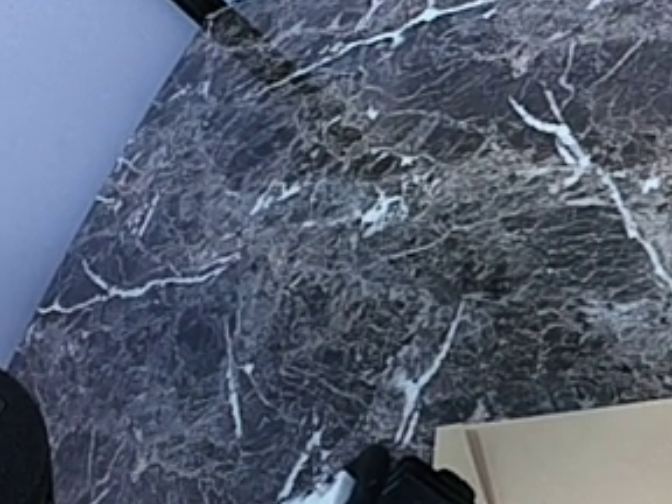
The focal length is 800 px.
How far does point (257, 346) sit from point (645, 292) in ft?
0.740

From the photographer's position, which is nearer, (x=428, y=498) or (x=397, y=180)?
(x=428, y=498)

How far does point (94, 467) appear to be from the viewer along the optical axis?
500mm

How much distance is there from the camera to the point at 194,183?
2.013 ft

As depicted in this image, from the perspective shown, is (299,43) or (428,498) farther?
(299,43)

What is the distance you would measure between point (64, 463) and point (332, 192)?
27.0 centimetres

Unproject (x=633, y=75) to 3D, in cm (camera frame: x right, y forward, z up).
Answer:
(14.3, 36.3, 8.6)

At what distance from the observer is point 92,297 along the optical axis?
632 millimetres

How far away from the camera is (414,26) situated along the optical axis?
1.702 ft

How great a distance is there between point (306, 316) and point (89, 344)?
0.239 metres

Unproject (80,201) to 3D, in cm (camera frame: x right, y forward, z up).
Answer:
(-25.9, 78.2, 5.0)

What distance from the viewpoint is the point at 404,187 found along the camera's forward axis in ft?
1.423

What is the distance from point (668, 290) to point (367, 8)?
367 mm

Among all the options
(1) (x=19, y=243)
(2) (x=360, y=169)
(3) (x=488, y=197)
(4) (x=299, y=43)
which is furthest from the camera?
(1) (x=19, y=243)

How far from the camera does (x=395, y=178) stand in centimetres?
44.4

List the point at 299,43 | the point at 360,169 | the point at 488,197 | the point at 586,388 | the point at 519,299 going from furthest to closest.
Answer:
the point at 299,43 → the point at 360,169 → the point at 488,197 → the point at 519,299 → the point at 586,388

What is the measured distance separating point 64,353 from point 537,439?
438 millimetres

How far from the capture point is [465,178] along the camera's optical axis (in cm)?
40.5

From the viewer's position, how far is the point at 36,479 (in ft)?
0.566

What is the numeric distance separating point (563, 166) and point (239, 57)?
40.1 centimetres

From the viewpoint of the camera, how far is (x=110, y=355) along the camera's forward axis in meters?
0.562

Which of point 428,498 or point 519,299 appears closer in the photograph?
point 428,498

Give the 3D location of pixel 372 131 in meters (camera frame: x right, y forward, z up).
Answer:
(0.022, 0.485, 0.073)
